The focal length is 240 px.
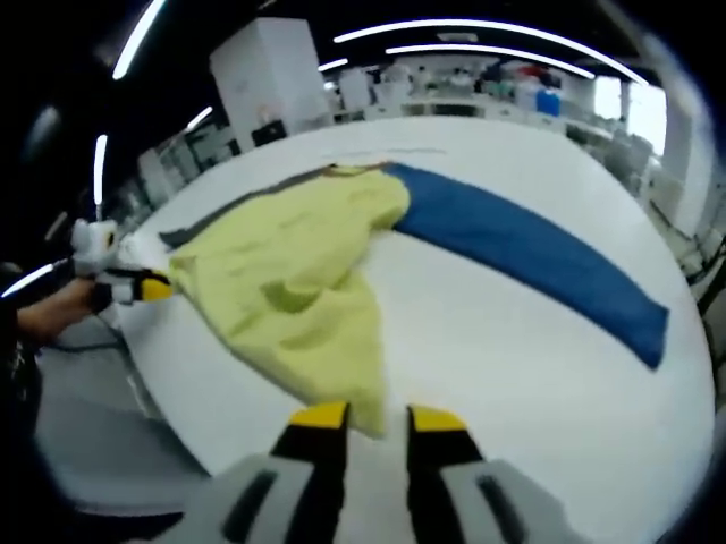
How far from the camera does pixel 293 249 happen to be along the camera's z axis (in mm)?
227

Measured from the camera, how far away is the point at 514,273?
17.0 cm

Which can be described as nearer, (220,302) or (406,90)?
(220,302)

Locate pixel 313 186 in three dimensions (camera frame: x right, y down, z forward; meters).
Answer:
(-0.098, -0.180, 0.365)

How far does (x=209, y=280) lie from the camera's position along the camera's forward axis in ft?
0.728

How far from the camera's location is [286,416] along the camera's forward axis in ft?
0.426

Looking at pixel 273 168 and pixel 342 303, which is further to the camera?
pixel 273 168

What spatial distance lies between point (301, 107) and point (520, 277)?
3215 mm

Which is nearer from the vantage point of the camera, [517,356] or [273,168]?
[517,356]

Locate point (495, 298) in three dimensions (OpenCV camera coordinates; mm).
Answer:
(91, 4, 160)

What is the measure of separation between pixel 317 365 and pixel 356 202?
219 millimetres

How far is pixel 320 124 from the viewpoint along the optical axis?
249.1cm

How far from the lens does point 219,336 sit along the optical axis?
0.183m

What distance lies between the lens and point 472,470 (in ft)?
0.172

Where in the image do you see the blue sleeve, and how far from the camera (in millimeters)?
(533, 261), 172 millimeters

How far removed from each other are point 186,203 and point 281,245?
85.0cm

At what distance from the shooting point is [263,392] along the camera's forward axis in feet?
0.470

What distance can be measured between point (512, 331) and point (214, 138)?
6.219 m
